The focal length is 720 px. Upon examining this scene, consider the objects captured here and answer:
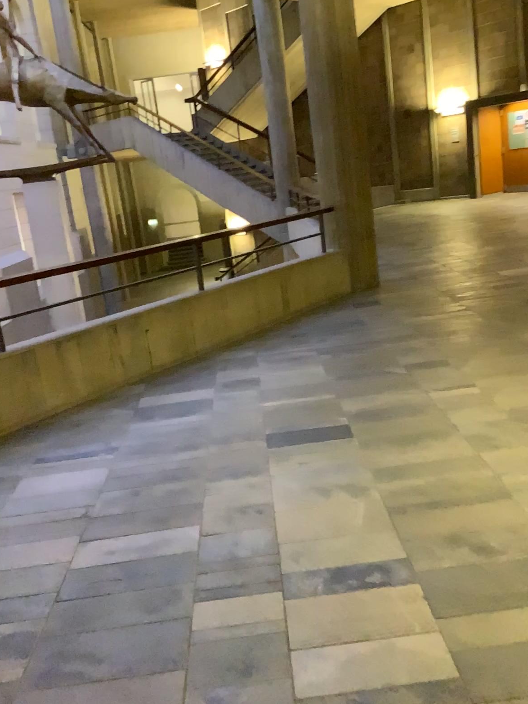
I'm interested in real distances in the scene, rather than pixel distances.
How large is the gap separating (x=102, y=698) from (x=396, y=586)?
0.96m

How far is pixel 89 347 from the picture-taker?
4886mm

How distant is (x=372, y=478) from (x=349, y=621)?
0.98 m

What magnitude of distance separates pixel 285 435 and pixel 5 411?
180 centimetres

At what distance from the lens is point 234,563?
264cm

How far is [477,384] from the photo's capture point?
417 centimetres

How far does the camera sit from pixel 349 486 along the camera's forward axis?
3125 millimetres

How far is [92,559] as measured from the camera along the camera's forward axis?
9.16 feet

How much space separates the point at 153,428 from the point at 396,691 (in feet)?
8.14

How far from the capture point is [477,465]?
3.15 meters

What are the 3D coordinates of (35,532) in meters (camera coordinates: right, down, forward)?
(-0.96, 0.76, 3.06)

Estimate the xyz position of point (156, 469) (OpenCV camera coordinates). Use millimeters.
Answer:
(-527, 576, 3563)

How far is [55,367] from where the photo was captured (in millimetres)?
4689

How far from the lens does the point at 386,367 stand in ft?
15.5

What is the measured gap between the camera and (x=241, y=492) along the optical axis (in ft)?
10.5

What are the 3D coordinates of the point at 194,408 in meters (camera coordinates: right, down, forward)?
(-0.43, 0.35, 4.42)
